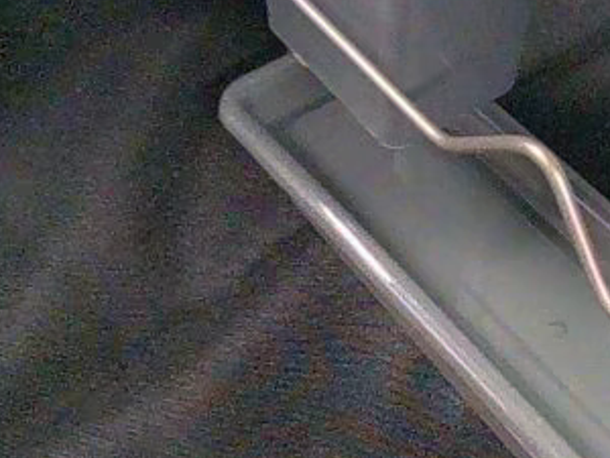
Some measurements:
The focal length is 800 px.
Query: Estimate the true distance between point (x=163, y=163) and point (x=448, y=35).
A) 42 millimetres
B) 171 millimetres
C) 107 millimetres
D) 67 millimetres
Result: C
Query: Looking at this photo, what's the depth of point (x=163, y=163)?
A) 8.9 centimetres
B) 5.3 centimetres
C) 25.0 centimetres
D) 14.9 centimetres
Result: C
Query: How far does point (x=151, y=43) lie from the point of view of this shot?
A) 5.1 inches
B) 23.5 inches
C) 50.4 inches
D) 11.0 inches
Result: D
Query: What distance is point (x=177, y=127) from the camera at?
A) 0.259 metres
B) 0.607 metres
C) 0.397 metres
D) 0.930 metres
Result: A
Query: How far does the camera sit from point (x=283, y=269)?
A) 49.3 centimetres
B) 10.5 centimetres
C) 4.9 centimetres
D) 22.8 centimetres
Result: D
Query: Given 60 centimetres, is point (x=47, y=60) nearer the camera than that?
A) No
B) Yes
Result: B
